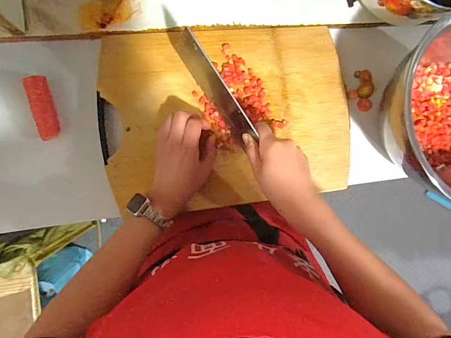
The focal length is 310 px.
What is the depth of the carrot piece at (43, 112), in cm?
44.0
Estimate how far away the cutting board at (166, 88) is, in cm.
48.1
